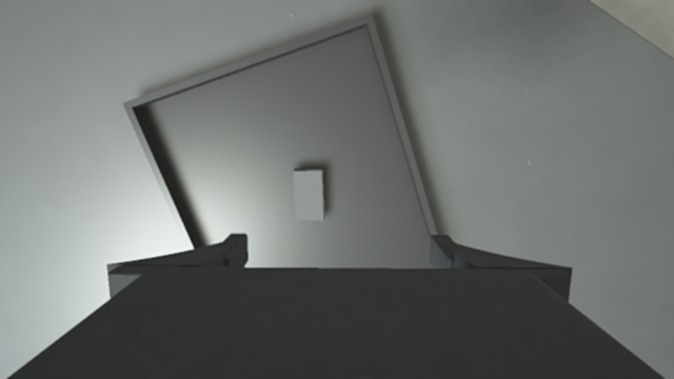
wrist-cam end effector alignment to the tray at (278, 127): 5.8 centimeters left, then 4.8 centimeters up
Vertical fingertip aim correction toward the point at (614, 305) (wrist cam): down
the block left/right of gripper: left
